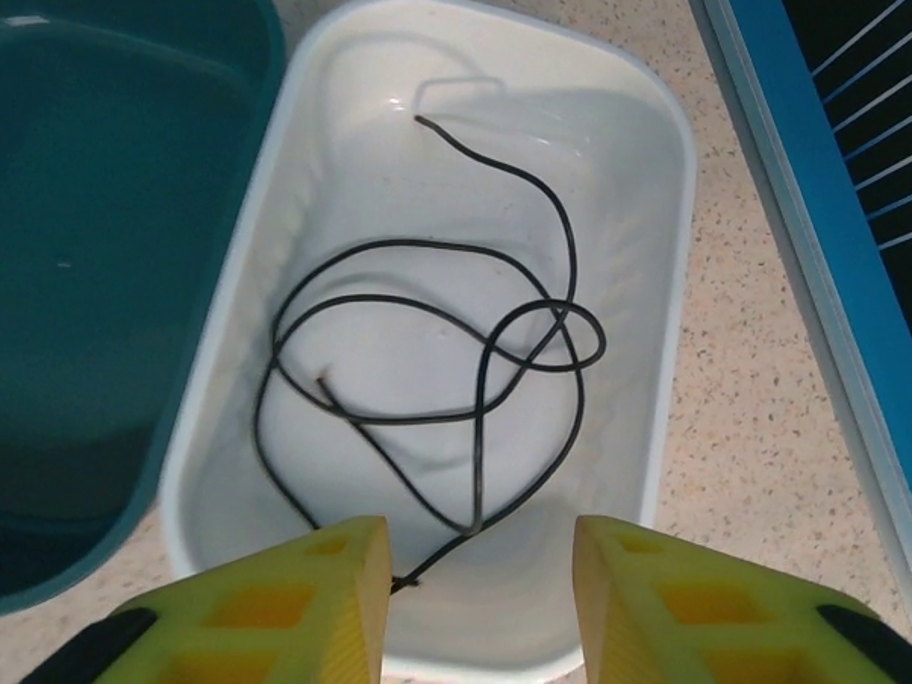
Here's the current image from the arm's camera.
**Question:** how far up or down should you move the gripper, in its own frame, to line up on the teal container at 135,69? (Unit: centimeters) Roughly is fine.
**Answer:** Move the gripper 6 centimeters up.

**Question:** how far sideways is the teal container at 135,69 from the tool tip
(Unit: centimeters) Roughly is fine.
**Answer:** From here, 16 centimeters to the left.

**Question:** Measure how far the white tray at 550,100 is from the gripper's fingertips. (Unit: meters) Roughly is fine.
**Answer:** Around 0.23 meters to the white tray at 550,100.

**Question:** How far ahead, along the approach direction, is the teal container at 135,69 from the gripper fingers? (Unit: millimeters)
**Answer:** Close to 227 millimeters.

